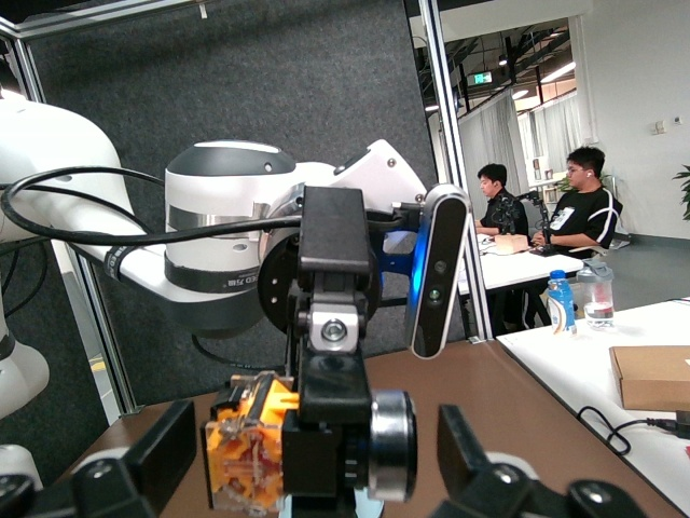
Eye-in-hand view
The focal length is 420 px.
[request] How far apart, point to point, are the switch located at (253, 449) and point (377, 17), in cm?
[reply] ~140.5 cm
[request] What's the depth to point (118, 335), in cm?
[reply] ~135.0 cm
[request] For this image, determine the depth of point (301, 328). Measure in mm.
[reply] ~182 mm
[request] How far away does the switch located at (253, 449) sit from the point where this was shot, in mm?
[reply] ~149 mm
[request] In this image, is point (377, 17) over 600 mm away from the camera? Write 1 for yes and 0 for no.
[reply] 1
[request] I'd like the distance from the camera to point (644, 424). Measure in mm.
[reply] ~776 mm
